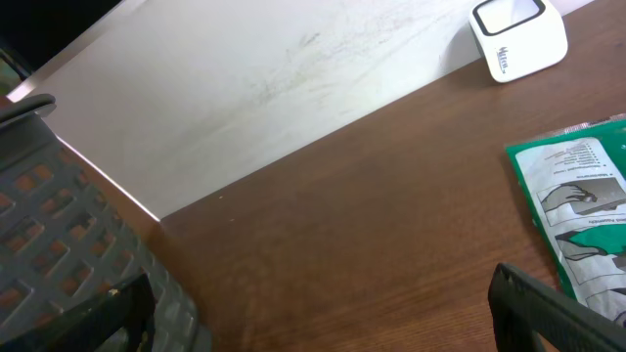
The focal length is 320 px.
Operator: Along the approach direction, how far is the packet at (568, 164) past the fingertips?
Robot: 171mm
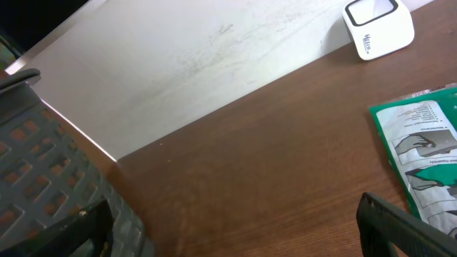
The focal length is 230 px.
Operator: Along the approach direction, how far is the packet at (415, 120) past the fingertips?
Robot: 171mm
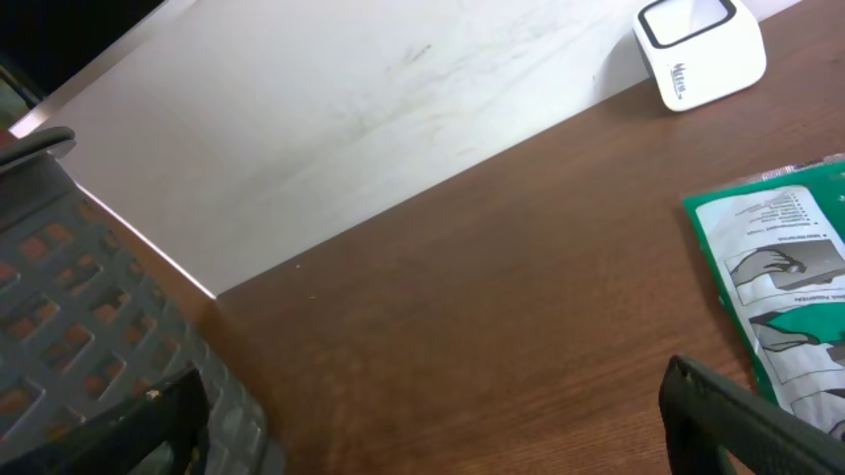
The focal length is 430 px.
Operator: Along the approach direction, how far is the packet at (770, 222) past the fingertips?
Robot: 171mm
